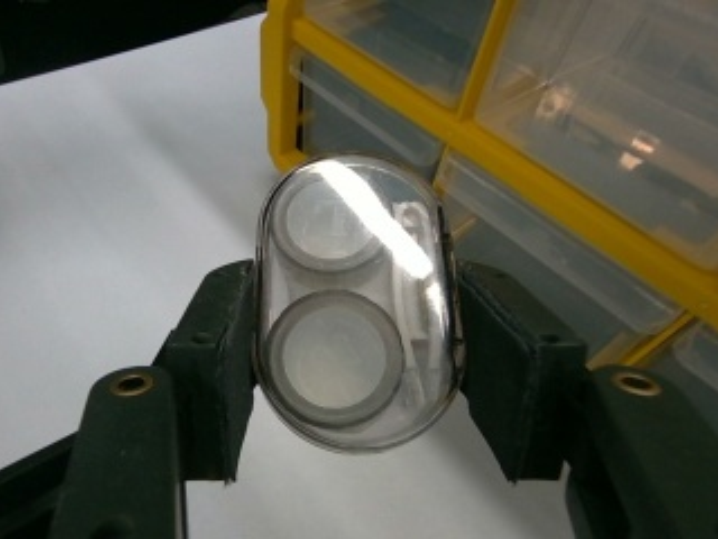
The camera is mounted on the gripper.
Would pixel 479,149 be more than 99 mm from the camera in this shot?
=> Yes
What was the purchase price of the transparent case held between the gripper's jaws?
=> The price of the case cannot be determined from the photo.
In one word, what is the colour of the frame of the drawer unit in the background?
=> Yellow
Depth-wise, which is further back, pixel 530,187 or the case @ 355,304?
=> Pixel 530,187
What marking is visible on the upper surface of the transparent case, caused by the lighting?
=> A bright white streak of glare
